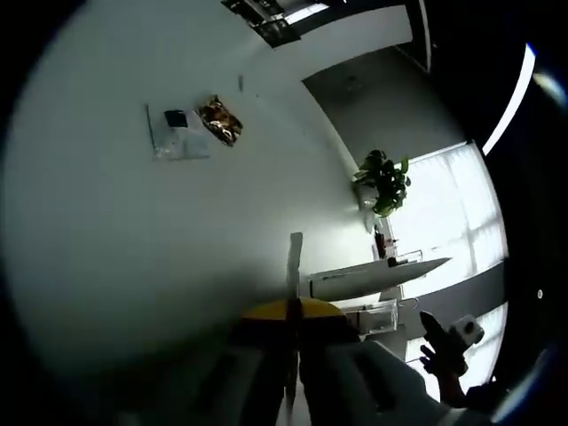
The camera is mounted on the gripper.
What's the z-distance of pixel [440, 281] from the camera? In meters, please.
Approx. 1.690 m.
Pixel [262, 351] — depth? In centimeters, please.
Approx. 6.0 cm.
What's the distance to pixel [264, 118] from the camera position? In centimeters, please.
Approx. 30.4 cm.
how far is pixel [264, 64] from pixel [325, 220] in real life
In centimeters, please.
Approx. 47.8 cm.
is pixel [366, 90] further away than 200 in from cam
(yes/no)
No.
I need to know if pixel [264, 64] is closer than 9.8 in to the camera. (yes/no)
No.
